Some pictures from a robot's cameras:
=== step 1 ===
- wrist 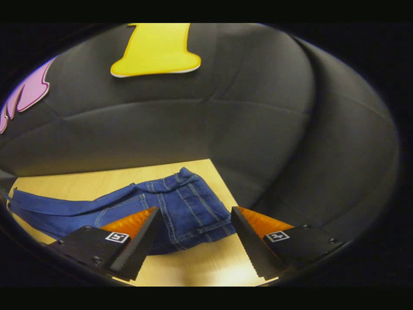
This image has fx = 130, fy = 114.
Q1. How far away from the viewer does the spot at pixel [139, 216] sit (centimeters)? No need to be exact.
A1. About 10 cm.

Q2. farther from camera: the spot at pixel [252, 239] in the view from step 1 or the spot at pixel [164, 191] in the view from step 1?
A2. The spot at pixel [164, 191] in the view from step 1.

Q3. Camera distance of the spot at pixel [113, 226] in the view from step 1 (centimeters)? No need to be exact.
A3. About 7 cm.

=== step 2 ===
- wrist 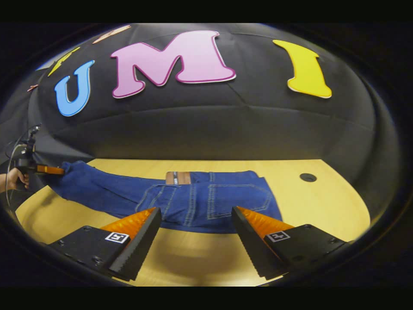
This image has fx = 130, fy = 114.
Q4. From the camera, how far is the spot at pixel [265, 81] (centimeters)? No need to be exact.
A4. About 25 cm.

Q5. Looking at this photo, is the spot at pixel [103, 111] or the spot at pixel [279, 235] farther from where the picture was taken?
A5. The spot at pixel [103, 111].

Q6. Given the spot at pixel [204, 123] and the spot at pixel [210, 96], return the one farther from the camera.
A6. The spot at pixel [204, 123].

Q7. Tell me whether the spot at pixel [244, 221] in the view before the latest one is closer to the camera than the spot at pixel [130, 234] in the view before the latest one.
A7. No.

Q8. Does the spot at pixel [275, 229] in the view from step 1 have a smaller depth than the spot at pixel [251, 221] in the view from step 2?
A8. Yes.

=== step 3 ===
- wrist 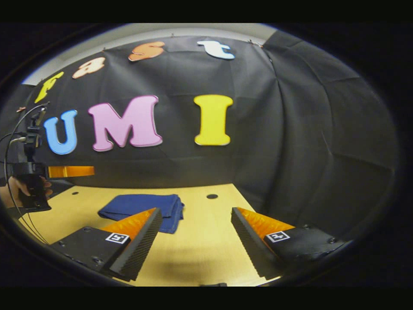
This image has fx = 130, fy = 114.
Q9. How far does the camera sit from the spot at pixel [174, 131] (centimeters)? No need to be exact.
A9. About 56 cm.

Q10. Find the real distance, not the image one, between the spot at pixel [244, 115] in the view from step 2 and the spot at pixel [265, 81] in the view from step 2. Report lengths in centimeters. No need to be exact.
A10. About 14 cm.

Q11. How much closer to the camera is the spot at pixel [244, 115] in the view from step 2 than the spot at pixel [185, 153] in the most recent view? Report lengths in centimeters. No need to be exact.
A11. 27 cm.

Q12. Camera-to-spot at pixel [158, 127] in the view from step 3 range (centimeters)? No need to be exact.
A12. About 54 cm.

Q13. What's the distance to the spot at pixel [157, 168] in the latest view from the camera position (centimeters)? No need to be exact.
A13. About 61 cm.

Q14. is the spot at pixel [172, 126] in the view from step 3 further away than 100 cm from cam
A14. No.

